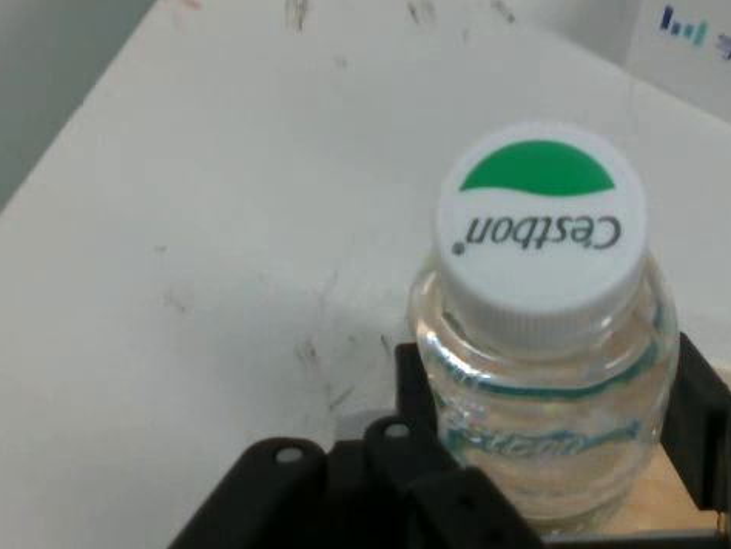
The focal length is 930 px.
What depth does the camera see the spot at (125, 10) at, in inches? 24.9in.
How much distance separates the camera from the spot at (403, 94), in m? 0.403m.
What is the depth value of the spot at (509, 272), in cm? 14.5cm.
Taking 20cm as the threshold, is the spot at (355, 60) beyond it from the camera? Yes.
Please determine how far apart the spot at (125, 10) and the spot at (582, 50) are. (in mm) 348mm.
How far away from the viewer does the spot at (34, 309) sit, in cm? 37.5cm.
